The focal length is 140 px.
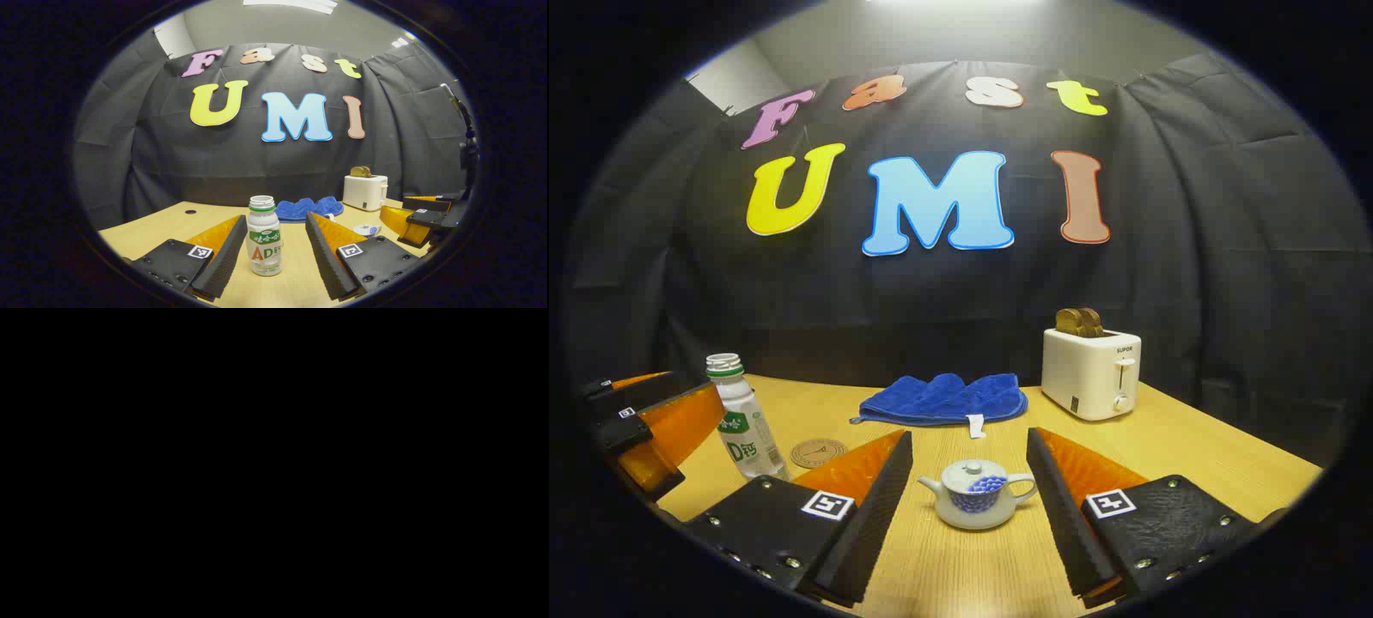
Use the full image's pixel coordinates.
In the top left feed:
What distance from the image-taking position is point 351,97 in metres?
0.752

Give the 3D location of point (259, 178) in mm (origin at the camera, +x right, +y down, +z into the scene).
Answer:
(-75, 129, 679)

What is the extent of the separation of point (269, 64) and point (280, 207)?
97.8 cm

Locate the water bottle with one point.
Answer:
(264, 237)

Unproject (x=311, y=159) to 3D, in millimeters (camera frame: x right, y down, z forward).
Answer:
(198, 22, 699)

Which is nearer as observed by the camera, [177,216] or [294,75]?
[177,216]

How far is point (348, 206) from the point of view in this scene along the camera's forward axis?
0.598 metres

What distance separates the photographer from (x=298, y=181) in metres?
0.689

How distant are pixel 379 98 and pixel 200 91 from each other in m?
1.329

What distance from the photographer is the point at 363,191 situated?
53.4 centimetres

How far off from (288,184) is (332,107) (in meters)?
0.579

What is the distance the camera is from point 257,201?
0.199 meters

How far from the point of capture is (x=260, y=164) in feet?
2.244

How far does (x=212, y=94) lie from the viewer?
0.697 m

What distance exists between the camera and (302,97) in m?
0.725

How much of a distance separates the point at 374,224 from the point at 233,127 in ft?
2.725

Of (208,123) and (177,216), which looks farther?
(208,123)
